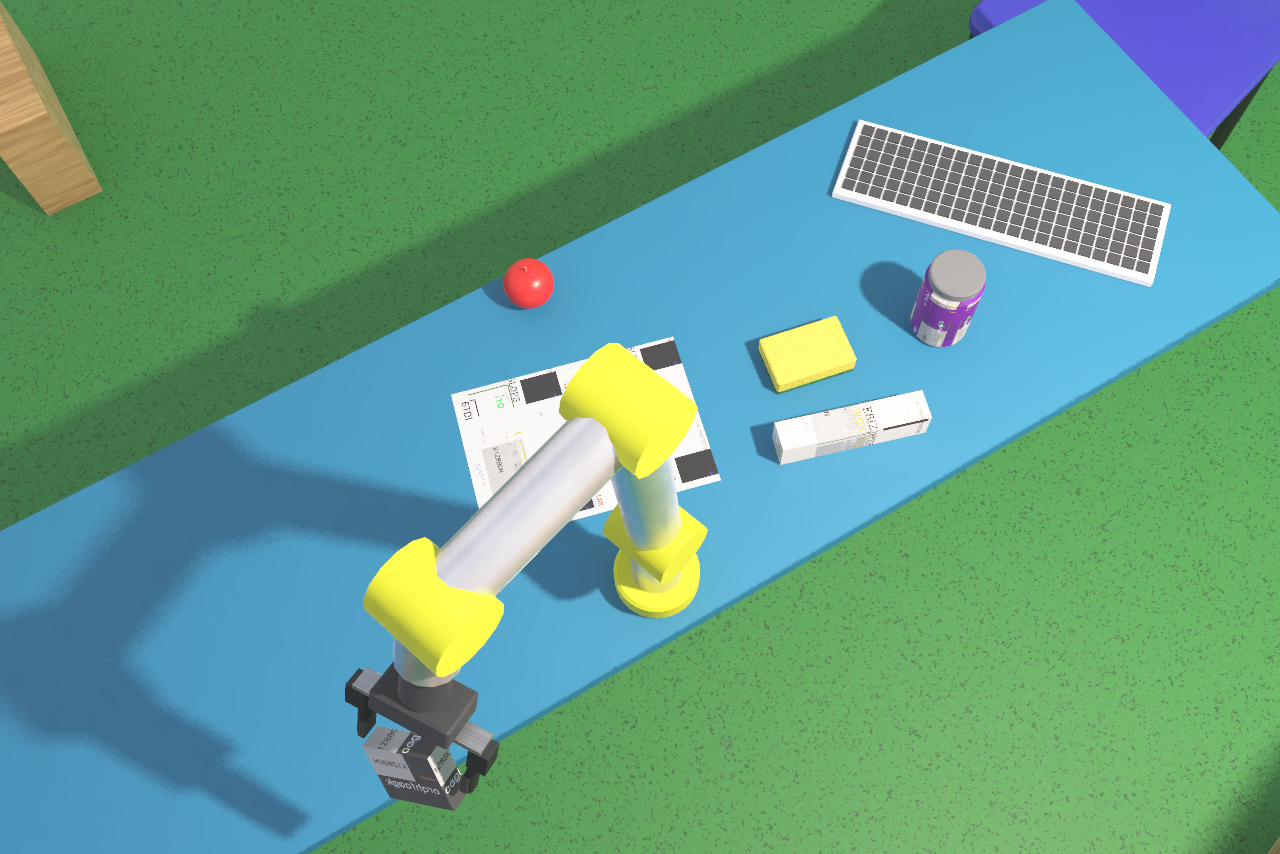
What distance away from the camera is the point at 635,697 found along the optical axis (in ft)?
7.048

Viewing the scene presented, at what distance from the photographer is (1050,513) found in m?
2.265

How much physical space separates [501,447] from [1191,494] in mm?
1353

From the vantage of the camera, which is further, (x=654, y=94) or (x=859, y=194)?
(x=654, y=94)

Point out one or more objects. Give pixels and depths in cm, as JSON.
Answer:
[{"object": "keyboard", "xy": [1004, 202], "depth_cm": 170.3}, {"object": "sponge", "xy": [806, 355], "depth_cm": 160.0}]

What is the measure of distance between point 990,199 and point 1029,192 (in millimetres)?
56

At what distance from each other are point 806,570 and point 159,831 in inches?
46.65

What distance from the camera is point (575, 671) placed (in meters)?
1.472

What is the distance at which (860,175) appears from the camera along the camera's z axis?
1730 mm

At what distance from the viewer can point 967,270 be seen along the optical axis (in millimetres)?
1531

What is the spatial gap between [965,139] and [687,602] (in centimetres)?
78.0

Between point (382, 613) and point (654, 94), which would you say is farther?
point (654, 94)

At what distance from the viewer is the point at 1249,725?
6.898ft

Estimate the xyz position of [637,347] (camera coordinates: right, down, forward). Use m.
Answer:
(-0.003, -0.103, 1.645)

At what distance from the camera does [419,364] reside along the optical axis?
64.71 inches

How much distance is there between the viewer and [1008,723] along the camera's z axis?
2.114 meters

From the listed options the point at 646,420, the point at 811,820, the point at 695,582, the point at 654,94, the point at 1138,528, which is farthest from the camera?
the point at 654,94

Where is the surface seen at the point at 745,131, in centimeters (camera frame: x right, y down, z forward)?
(21.9, -61.4, 262.7)
